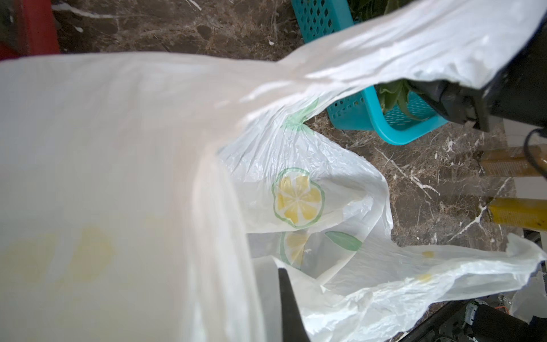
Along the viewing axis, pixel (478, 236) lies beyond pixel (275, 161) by 0.185 meters.
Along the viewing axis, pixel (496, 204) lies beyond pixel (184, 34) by 0.177 meters.
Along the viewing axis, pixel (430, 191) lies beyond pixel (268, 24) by 0.091 meters.
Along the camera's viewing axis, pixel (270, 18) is 0.262 meters out.
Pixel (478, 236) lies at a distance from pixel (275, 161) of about 0.483 meters.
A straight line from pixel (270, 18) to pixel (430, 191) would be 0.386 meters long.
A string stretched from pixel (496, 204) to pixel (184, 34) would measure 0.642 meters.
